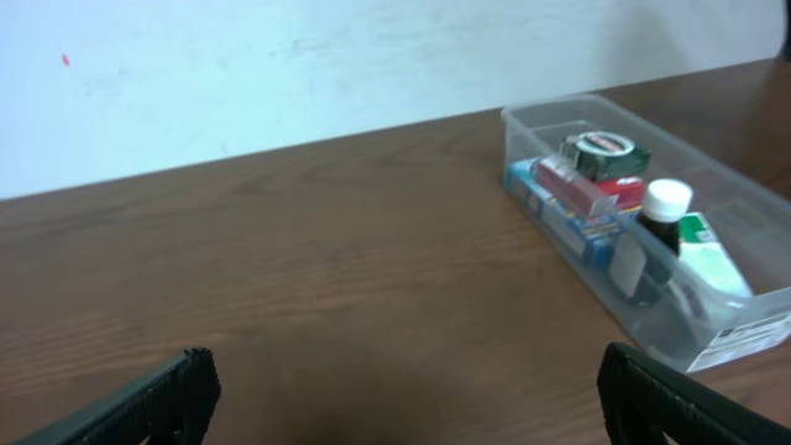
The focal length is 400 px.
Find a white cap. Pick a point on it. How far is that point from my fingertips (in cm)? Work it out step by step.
Where the fingertips would meet: pixel (393, 366), depth: about 9.5 cm
White cap: pixel (669, 193), depth: about 30.0 cm
Forward = object depth - fingertip depth = 30.0 - 9.5 = 20.5 cm
Right of the fingertips: about 20.6 cm
Down from the fingertips: about -5.7 cm
Distance = sqrt(forward^2 + right^2 + down^2) = sqrt(20.5^2 + 20.6^2 + (-5.7)^2) = 29.6 cm
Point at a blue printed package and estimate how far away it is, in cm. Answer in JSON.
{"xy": [586, 235], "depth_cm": 38.5}
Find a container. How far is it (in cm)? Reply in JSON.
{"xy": [707, 326], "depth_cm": 25.7}
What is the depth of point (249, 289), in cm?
40.5
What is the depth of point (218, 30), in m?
0.52
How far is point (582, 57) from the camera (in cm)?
69.0
